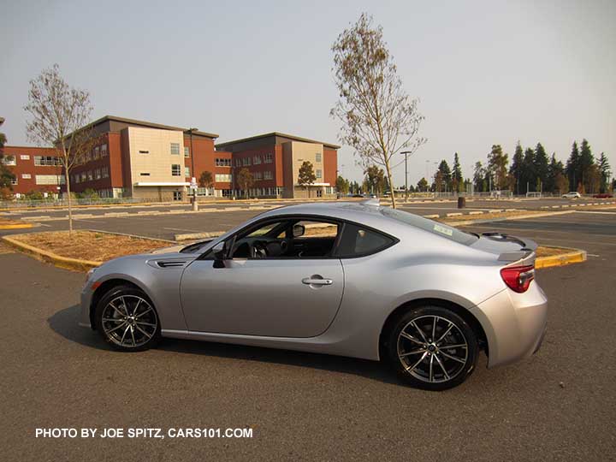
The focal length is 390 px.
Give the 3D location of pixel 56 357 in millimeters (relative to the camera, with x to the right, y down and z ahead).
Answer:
(-2437, 1221, 3744)

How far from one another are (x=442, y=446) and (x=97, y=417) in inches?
90.9

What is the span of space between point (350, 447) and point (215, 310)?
5.43 feet

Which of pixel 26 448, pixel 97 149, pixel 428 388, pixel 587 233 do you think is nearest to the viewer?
pixel 26 448

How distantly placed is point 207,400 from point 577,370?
307 centimetres

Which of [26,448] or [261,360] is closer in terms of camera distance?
[26,448]

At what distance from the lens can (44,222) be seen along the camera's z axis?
72.4 ft

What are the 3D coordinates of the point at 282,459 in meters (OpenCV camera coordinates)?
(-0.15, 1.33, 2.25)

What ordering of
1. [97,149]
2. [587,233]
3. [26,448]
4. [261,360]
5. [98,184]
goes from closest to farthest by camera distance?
[26,448] → [261,360] → [587,233] → [97,149] → [98,184]

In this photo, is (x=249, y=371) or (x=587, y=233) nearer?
(x=249, y=371)

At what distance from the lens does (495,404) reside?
110 inches

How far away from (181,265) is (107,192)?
75523 mm

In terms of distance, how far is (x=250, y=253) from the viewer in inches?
141

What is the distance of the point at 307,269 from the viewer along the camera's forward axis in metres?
3.20

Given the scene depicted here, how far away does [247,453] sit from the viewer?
231 centimetres

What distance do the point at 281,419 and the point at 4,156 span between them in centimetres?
8228

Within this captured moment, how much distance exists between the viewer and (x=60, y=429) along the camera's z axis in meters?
2.59

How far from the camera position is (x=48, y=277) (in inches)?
285

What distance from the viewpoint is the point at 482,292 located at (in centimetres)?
285

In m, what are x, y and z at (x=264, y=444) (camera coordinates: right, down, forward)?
(-0.27, 1.32, 2.39)

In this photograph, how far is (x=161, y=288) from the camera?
361cm

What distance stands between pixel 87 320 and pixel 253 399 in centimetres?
215

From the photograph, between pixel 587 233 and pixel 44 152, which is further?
pixel 44 152
